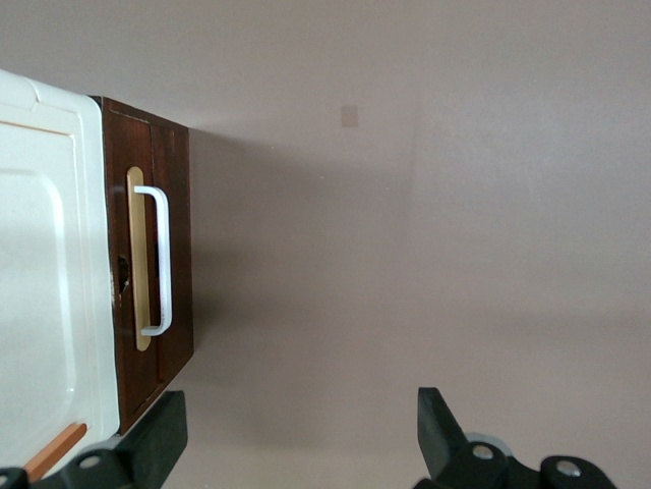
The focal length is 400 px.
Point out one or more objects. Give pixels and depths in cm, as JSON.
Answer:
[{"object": "handle", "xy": [164, 261], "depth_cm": 44.2}]

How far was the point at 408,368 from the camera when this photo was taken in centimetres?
61.3

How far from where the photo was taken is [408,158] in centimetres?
55.3

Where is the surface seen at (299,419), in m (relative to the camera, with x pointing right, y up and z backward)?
(-0.047, -0.274, -0.638)

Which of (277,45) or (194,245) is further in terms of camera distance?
(194,245)

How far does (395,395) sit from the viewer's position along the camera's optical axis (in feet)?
2.04

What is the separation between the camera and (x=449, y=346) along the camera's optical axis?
60.4 centimetres

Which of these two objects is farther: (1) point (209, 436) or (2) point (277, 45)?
(1) point (209, 436)

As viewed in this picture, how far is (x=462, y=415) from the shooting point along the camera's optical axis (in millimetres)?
625

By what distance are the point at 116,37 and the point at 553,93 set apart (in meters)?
0.60

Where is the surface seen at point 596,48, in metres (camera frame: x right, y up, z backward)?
(0.352, 0.264, -0.515)

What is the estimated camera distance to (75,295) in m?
0.34

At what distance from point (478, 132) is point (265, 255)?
347mm

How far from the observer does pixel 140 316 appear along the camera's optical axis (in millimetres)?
443

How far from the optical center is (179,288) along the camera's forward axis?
55.0cm

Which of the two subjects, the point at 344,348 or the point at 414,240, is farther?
the point at 344,348

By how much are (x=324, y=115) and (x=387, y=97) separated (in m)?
0.09

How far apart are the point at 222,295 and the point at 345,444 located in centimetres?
31.5
